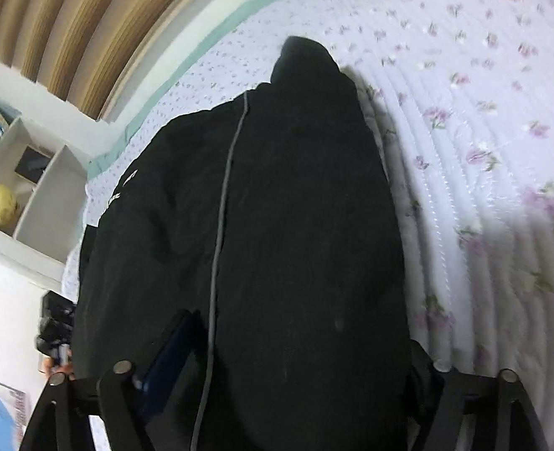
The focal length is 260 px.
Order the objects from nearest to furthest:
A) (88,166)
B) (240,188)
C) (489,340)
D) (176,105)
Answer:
(489,340), (240,188), (176,105), (88,166)

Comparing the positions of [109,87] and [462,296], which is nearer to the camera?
[462,296]

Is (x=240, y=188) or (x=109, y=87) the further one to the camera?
(x=109, y=87)

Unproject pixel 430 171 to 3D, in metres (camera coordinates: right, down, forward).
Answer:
(0.084, -0.031, 0.122)

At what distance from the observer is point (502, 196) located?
84mm

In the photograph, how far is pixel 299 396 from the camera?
0.248ft

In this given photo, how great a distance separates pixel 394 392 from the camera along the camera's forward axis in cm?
6.8

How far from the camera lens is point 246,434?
7.5 centimetres

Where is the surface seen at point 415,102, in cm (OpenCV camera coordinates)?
(8.9, -8.2, 13.8)

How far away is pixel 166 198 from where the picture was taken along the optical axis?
0.551 feet

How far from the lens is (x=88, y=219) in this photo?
1000mm

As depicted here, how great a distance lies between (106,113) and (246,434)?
121.7 centimetres

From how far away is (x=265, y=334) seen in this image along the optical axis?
0.092 metres

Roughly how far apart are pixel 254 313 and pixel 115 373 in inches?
2.29

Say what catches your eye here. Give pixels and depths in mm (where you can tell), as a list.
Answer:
- quilt (493, 154): 90 mm
- white shelf (24, 187)

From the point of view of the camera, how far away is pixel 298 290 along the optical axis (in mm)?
95

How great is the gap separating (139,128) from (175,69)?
26.1cm

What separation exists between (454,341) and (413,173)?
0.302 ft
